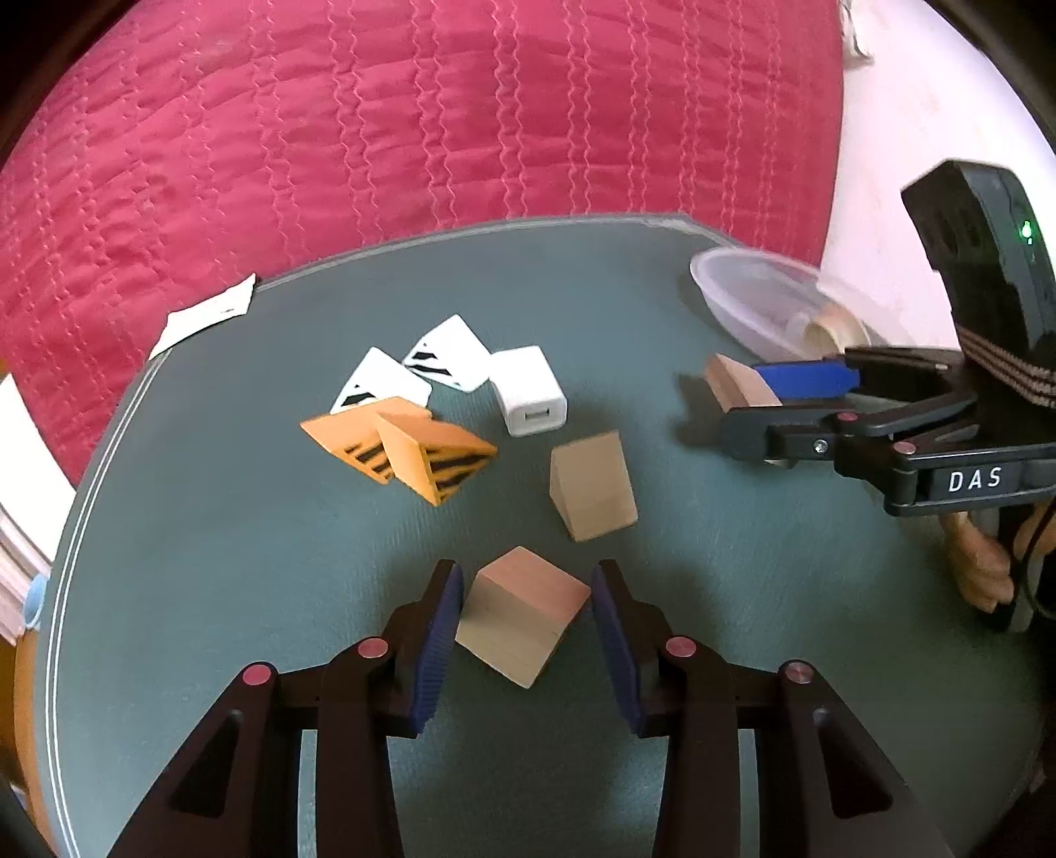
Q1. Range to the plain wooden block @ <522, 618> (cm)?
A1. 10.5 cm

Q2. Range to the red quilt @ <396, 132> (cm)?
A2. 35.3 cm

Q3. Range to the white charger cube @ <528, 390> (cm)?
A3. 19.4 cm

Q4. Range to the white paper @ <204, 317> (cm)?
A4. 34.0 cm

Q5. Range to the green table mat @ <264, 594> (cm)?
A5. 14.3 cm

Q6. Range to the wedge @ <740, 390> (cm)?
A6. 14.6 cm

